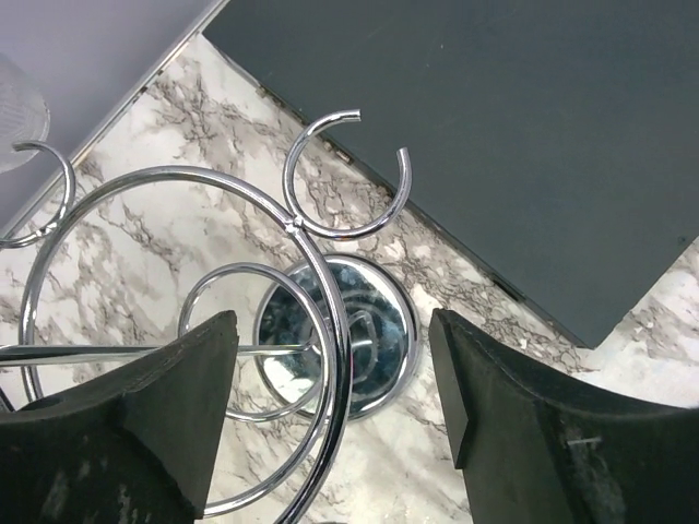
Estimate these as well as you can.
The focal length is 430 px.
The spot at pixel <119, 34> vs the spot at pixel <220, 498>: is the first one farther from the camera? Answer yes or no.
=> Yes.
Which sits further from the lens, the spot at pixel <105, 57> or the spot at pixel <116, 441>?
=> spot at pixel <105, 57>
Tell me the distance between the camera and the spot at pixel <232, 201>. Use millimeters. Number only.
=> 425
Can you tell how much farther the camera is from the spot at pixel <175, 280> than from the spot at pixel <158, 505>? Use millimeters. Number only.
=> 336
